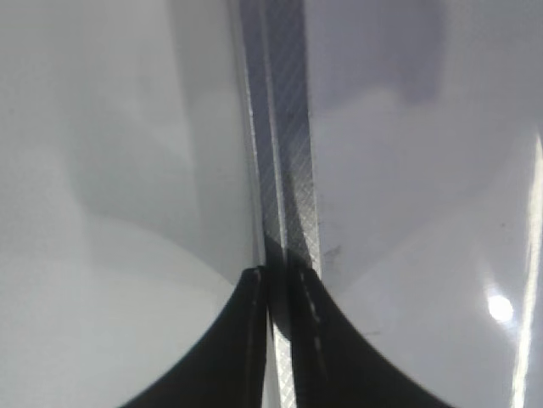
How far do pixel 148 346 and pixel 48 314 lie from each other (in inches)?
1.23

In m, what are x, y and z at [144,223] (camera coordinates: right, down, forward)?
(-0.036, 0.009, 0.120)

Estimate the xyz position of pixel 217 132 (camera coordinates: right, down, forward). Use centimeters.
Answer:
(-1.5, -1.6, 11.4)

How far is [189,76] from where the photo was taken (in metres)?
0.109

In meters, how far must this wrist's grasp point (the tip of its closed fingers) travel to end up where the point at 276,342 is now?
0.012

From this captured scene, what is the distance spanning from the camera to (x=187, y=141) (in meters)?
0.114

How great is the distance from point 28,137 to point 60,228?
26 mm

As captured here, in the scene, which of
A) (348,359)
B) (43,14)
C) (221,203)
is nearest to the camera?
(348,359)

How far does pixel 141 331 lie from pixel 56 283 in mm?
30

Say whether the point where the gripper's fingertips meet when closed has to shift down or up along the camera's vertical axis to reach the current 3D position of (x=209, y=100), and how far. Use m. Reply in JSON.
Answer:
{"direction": "up", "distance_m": 0.056}

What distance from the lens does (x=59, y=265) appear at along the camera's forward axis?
12.0 centimetres

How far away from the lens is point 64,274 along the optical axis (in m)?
0.123

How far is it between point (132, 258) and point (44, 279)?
0.081ft

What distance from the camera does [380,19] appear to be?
104mm

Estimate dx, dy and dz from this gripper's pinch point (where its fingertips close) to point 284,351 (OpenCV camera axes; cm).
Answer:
(0.2, 1.5, 0.1)

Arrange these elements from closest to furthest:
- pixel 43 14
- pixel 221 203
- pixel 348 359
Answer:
pixel 348 359 → pixel 43 14 → pixel 221 203

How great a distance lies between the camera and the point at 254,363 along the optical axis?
0.241 feet

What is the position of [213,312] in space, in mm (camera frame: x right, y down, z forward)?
(-19, 39, 135)

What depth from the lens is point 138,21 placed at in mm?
103

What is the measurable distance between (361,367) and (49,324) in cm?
9.9

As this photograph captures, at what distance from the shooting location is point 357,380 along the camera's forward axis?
68 mm

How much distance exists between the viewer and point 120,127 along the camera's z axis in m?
0.110

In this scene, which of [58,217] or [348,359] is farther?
[58,217]

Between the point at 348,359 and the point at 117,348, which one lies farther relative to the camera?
the point at 117,348

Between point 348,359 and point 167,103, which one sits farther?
point 167,103

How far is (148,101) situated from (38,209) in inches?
1.65
